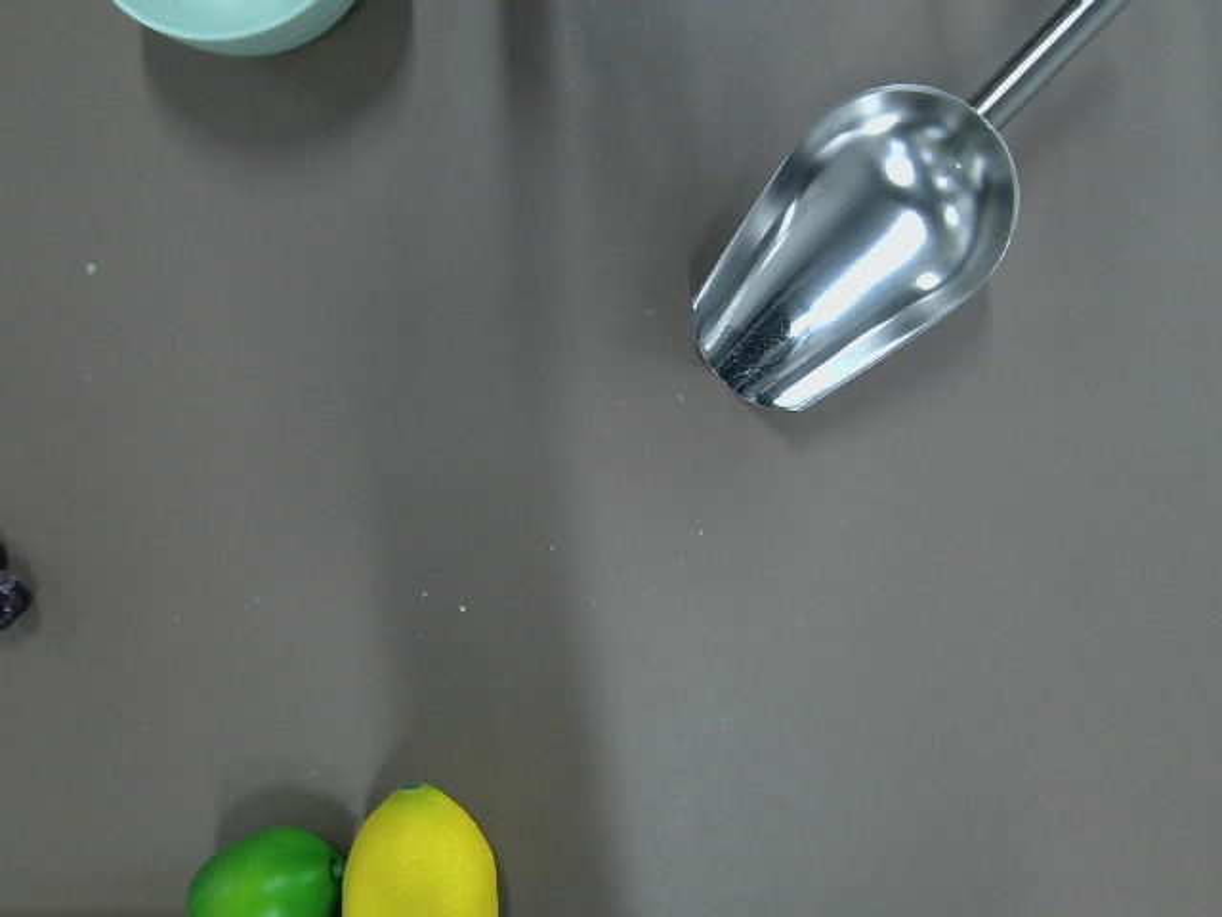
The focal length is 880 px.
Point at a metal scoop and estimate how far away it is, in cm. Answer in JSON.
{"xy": [881, 224], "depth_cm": 38.0}
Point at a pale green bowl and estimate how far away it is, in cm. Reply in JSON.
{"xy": [222, 29], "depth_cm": 41.1}
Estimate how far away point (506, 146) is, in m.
0.417
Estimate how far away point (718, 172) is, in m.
0.410
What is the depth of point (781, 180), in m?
0.378
